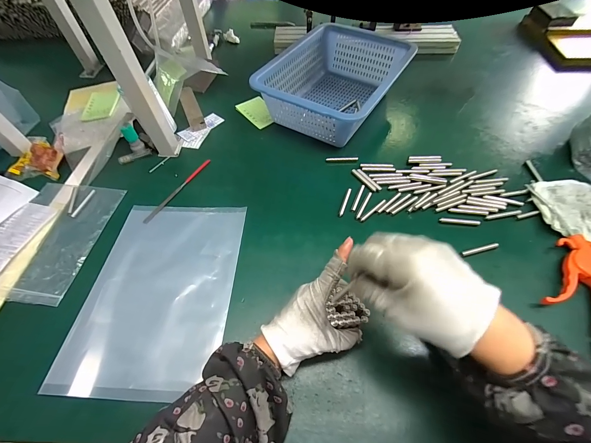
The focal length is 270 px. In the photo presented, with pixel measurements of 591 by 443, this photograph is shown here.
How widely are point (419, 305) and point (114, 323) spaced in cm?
36.4

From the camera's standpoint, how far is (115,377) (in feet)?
1.00

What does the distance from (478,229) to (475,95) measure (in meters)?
0.38

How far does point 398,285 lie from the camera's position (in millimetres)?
206

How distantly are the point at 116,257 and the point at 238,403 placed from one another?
0.941 ft

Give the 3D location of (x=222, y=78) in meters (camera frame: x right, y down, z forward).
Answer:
(-0.184, -0.362, 0.684)

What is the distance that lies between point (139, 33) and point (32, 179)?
0.47 metres

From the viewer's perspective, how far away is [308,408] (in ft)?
0.96

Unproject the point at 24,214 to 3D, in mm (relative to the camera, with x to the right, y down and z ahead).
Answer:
(-451, -12, 452)

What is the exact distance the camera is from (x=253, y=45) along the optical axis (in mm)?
794

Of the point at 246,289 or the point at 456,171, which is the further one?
the point at 456,171

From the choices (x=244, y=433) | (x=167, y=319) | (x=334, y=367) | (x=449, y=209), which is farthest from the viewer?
(x=449, y=209)

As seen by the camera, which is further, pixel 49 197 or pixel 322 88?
pixel 322 88

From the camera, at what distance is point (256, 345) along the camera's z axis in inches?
11.02

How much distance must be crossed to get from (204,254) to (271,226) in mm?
108

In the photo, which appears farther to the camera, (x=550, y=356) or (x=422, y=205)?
(x=422, y=205)

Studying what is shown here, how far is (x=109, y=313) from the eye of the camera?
35.6 cm

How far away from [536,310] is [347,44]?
628mm

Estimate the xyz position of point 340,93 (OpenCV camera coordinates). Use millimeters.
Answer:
(107, -304, 643)

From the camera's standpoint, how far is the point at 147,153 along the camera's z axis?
0.53 meters

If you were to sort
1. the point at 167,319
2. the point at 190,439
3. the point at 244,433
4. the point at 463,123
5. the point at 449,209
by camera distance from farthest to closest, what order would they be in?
the point at 463,123, the point at 449,209, the point at 167,319, the point at 244,433, the point at 190,439

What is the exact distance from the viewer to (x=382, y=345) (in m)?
0.32

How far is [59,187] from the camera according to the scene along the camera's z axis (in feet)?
1.60
